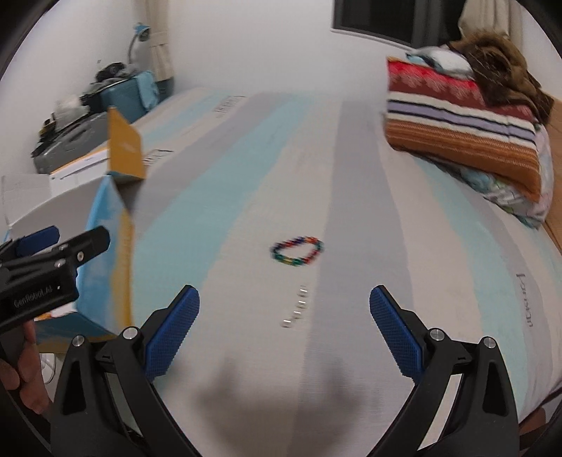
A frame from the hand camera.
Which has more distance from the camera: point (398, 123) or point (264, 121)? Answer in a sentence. When point (264, 121) and point (398, 123) are compared by camera distance, the farther is point (264, 121).
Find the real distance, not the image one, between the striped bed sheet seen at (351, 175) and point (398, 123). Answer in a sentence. The vector from the striped bed sheet seen at (351, 175) to point (398, 123) has a length of 14 inches.
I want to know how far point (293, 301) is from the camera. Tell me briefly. In camera coordinates, point (293, 301) has a depth of 10 inches.
